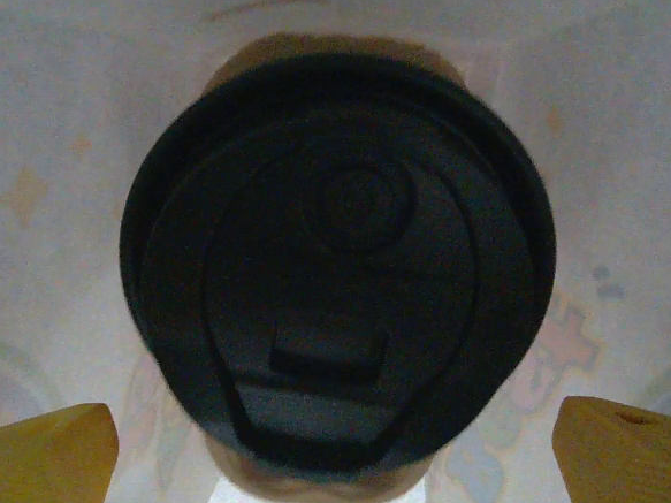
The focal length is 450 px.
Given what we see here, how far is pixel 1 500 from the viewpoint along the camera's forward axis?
62 mm

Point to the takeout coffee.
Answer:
[337,256]

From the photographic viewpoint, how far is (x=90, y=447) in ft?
0.278

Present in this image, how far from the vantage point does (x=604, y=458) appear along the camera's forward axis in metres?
0.079

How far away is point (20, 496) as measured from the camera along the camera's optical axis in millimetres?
66

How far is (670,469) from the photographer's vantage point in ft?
0.213

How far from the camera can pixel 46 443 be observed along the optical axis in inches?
2.85

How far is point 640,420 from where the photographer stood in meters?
0.080

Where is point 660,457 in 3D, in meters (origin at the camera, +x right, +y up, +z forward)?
(0.048, -0.031, 0.067)

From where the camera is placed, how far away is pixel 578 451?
0.285 feet

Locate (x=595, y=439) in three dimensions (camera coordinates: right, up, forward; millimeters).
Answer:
(47, -34, 81)
